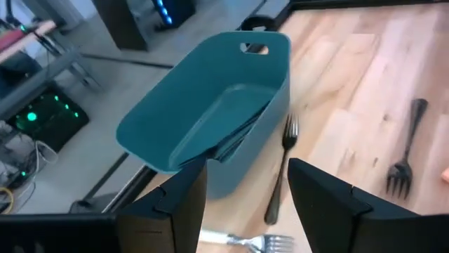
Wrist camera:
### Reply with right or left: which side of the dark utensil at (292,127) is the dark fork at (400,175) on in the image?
right

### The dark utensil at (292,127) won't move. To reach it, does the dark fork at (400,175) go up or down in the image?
up

